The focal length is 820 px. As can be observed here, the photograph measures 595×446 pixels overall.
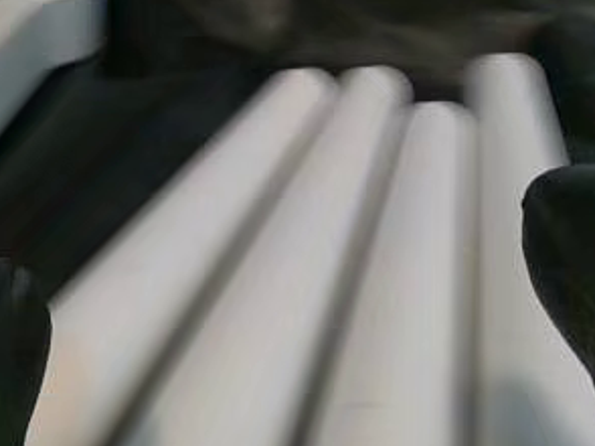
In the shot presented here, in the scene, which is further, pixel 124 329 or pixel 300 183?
pixel 300 183

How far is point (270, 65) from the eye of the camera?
1.150ft

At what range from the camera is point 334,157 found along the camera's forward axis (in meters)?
0.25

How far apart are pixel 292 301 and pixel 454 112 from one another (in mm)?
122

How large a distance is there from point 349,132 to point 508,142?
4.9cm

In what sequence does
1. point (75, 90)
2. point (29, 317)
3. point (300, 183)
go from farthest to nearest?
point (75, 90), point (300, 183), point (29, 317)

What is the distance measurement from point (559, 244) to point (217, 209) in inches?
5.10

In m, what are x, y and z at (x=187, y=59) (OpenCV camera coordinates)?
(-0.050, -0.075, 0.369)

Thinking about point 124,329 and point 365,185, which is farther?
point 365,185

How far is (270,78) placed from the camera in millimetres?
341

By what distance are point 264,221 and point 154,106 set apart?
11.7cm

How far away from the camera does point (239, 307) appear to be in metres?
0.18

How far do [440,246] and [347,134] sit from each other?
70 mm

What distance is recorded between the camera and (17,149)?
30.6cm

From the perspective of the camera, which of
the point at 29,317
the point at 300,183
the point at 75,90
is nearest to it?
the point at 29,317

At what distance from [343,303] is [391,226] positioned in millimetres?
35

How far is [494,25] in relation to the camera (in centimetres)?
34.7

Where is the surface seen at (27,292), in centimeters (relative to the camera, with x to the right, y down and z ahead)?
(-3.2, 0.8, 9.6)

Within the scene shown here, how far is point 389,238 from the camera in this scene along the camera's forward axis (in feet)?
0.70

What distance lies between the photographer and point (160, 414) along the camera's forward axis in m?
0.15

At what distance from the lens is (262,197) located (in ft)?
0.76

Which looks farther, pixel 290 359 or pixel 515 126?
pixel 515 126

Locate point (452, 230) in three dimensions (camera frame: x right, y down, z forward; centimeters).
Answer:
(3.9, 0.1, 21.5)
